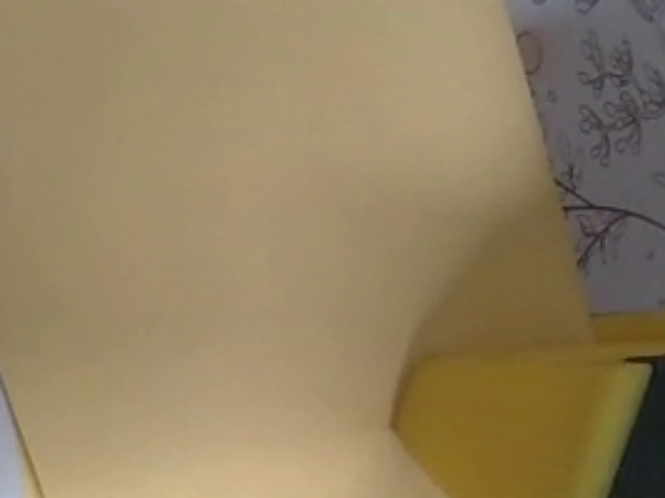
> The spot at (153, 300) is how far from the camera? Tell me briefly.
Somewhere near 5.6 inches.
> Tell me the distance from the viewpoint to the spot at (334, 394). Tell me briefly.
Roughly 6.2 inches.
> Depth reading at the spot at (247, 51)? Tell me briefly.
Roughly 5.9 inches.
> Give me the range from the camera to the spot at (429, 210). Tell me briefly.
6.4 inches, roughly.
> What depth would a depth sensor at the camera report for the spot at (397, 491)? Tell me briefly.
Depth: 6.4 inches.
> What's the range from the camera to the spot at (491, 165)? Tell me briefly.
Depth: 6.7 inches.
> does the spot at (287, 324) exceed 3 inches in distance from the camera
yes
